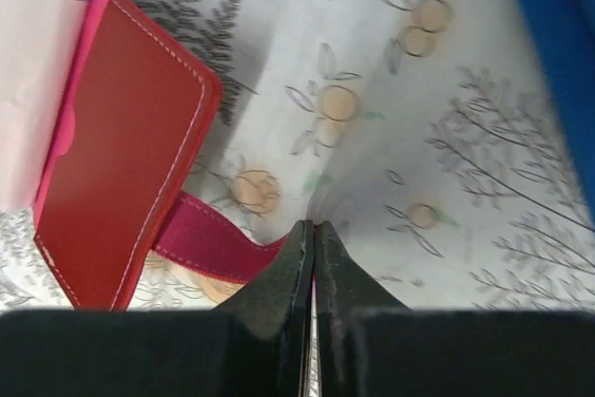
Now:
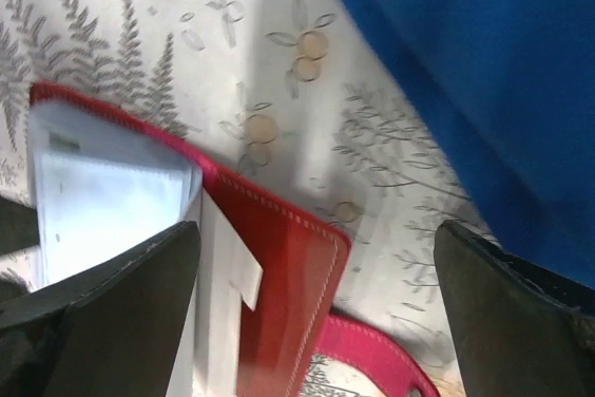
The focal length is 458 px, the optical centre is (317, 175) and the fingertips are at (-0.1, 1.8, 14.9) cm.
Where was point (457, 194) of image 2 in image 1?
[567, 216]
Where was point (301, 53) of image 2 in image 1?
[414, 21]
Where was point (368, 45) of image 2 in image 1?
[519, 20]
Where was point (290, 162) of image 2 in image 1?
[366, 147]
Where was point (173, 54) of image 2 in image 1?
out of view
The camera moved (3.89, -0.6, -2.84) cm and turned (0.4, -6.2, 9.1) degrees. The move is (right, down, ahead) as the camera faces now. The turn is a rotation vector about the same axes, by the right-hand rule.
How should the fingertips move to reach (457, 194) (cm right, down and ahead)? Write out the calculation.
Match in image 1: (567, 216)
Lens distortion: small
With the camera's turn undone = (567, 216) rotated by (-0.4, 6.2, -9.1) degrees = (640, 175)
Parallax in x = 640 − 457 = 183 px
Pixels from centre = 640 − 317 = 323 px
Depth = (focal length × move right − pixels from centre × move ahead) ÷ parallax = (458 × 3.89 − 323 × (-2.84)) ÷ 183 = (1781.62 − (-917.32)) ÷ 183 = 2698.94 ÷ 183 = 14.7 cm
Right of the camera = (x − centre x) × depth ÷ focal length = (457 − 317) × 14.7 ÷ 458 = 4.5 cm
Down from the camera = (y − centre y) × depth ÷ focal length = (194 − 175) × 14.7 ÷ 458 = 0.6 cm
Offset = (right, down, depth) − fingertips = (4.5, 0.6, 14.7) − (-0.1, 1.8, 14.9) = (4.6, -1.2, -0.2) cm
If I closed now, would that point be between the fingertips? maybe
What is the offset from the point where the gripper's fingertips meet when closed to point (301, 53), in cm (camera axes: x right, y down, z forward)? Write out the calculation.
Match in image 1: (414, 21)
Lens distortion: small
With the camera's turn undone = (414, 21) rotated by (-0.4, 6.2, -9.1) degrees = (440, 3)
Parallax in x = 440 − 301 = 139 px
Pixels from centre = 440 − 317 = 123 px
Depth = (focal length × move right − pixels from centre × move ahead) ÷ parallax = (458 × 3.89 − 123 × (-2.84)) ÷ 139 = (1781.62 − (-349.32)) ÷ 139 = 2130.94 ÷ 139 = 15.3 cm
Right of the camera = (x − centre x) × depth ÷ focal length = (301 − 317) × 15.3 ÷ 458 = -0.5 cm
Down from the camera = (y − centre y) × depth ÷ focal length = (53 − 175) × 15.3 ÷ 458 = -4.1 cm
Offset = (right, down, depth) − fingertips = (-0.5, -4.1, 15.3) − (-0.1, 1.8, 14.9) = (-0.4, -5.9, 0.4) cm
If I closed now, would that point be between the fingertips? no
